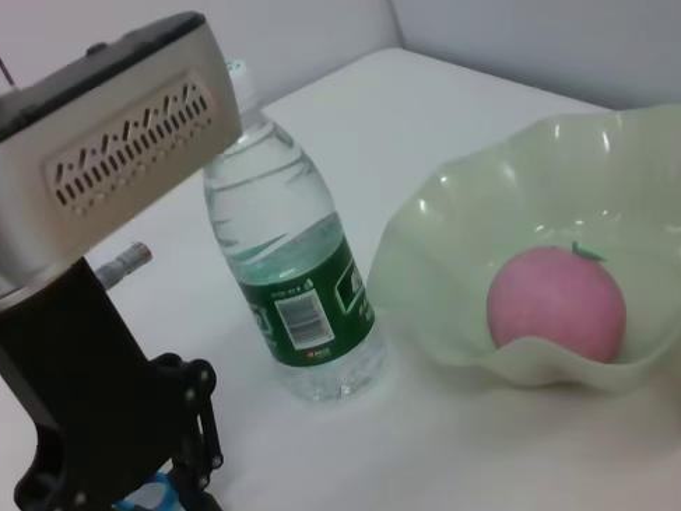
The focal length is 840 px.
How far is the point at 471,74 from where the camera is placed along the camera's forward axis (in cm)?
76.0

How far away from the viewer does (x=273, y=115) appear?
0.837 meters

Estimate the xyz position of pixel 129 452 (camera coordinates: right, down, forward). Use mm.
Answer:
(-79, 74, 323)

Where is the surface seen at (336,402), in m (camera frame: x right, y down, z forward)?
(-0.002, 0.077, 0.444)

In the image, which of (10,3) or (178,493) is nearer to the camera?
(178,493)

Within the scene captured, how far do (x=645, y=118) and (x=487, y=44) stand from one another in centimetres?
29.3

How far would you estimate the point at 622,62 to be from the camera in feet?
1.961

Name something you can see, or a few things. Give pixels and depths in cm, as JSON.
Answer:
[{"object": "bottle", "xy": [290, 279], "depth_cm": 40.2}]

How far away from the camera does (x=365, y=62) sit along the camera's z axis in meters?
0.883

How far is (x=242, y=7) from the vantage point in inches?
32.65

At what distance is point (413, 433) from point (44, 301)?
0.626ft

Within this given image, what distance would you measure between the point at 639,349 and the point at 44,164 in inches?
11.13

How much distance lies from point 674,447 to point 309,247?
18.1 cm

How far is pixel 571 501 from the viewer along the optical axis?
345 millimetres

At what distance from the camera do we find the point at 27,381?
11.43 inches

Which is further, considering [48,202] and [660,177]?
[660,177]

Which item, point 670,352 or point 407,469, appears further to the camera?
point 407,469

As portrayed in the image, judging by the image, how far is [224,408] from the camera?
1.546 feet
